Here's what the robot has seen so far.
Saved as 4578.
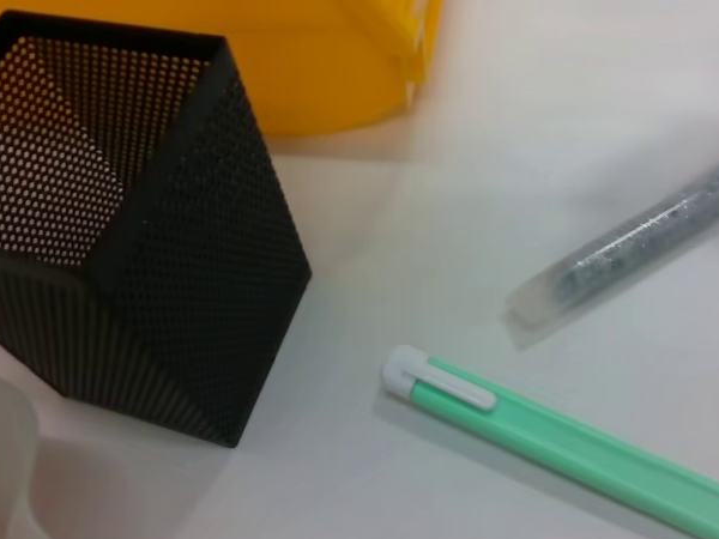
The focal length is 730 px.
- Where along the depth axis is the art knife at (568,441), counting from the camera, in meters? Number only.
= 0.214
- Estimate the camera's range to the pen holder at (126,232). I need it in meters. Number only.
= 0.157
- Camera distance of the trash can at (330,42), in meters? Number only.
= 0.257
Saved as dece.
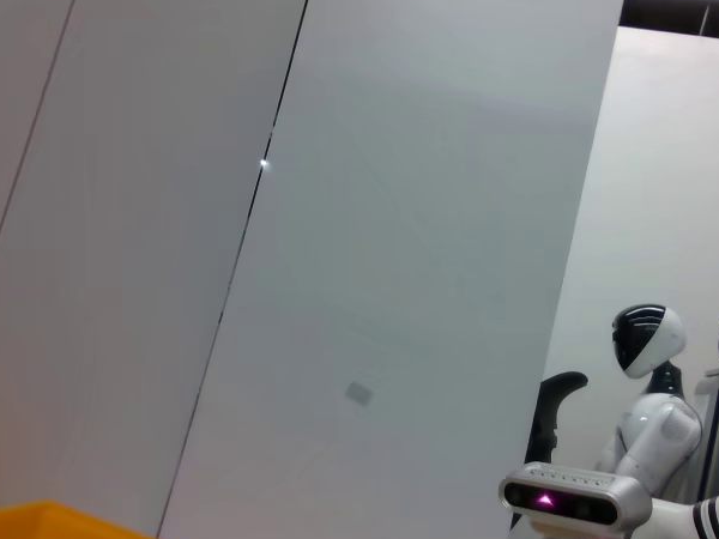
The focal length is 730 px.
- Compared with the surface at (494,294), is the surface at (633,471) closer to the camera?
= nope
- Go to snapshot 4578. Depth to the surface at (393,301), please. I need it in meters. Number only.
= 0.261
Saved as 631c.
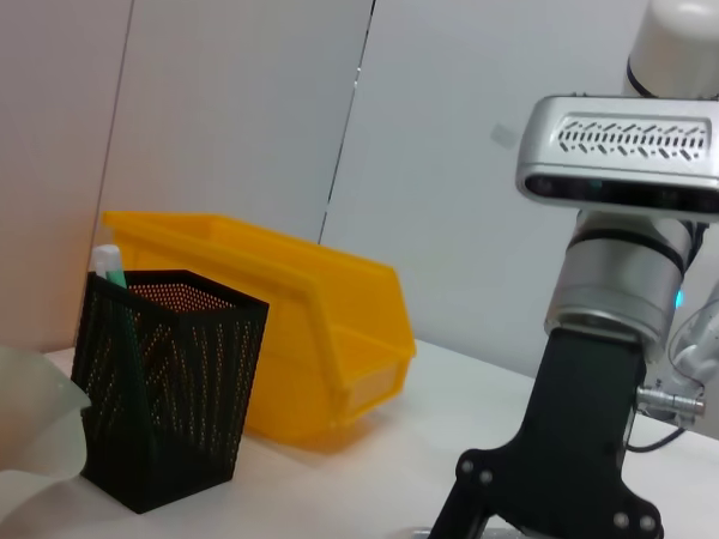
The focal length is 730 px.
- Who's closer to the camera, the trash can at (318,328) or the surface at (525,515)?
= surface at (525,515)
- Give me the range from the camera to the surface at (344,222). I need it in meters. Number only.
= 0.944
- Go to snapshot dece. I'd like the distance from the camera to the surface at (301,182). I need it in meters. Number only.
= 0.949
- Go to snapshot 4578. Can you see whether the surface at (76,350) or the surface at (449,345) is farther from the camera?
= surface at (449,345)
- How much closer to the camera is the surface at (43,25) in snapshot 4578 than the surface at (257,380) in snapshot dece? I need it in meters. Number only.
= 0.709
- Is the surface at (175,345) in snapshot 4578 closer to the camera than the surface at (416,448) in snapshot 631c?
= yep
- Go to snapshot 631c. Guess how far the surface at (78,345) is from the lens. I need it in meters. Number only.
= 0.396
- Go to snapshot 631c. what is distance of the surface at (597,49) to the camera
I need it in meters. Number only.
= 0.834
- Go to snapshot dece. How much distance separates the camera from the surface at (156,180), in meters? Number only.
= 0.727
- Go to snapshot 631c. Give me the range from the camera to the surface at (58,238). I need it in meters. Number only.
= 0.547
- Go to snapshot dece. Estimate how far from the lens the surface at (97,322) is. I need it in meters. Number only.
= 0.681
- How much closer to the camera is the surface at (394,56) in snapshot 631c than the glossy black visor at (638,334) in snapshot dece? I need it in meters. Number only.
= 1.169
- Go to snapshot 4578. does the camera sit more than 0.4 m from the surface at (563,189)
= nope
